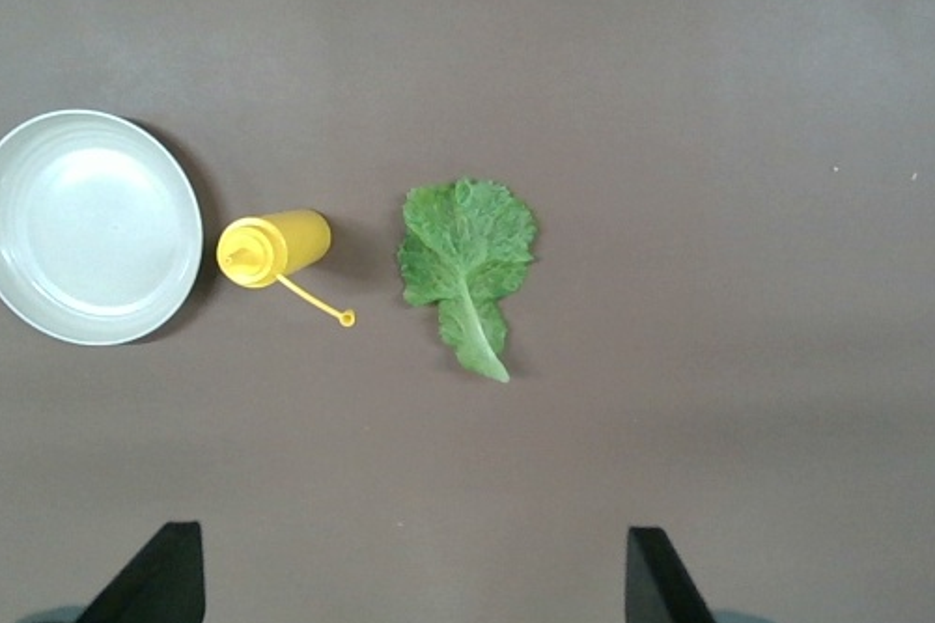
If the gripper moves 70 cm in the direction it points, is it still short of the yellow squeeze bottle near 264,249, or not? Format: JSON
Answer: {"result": false}
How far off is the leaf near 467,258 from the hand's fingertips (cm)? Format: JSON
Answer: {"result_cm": 43.9}
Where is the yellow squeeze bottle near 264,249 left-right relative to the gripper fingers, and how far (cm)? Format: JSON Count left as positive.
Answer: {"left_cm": 12.1}
